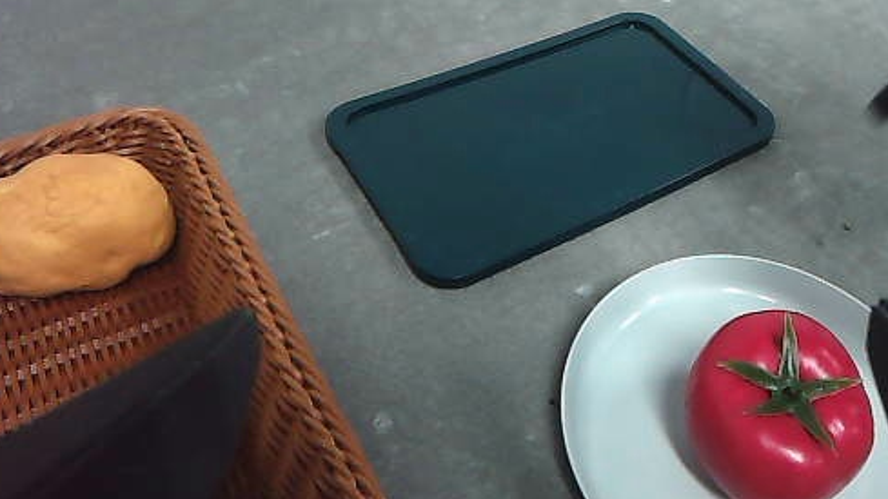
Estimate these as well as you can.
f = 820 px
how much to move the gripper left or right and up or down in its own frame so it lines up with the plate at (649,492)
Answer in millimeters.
Right by 35 millimeters / down by 211 millimeters
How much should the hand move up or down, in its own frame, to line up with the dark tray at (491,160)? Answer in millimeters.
Down by 128 millimeters
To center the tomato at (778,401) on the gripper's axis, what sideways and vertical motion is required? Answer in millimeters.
Right by 88 millimeters / down by 159 millimeters
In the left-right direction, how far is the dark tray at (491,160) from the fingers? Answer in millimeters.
Left by 49 millimeters
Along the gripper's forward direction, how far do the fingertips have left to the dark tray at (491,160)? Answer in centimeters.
37.2 centimeters
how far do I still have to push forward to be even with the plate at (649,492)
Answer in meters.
0.185 meters
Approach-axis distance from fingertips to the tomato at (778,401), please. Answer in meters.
0.181 meters
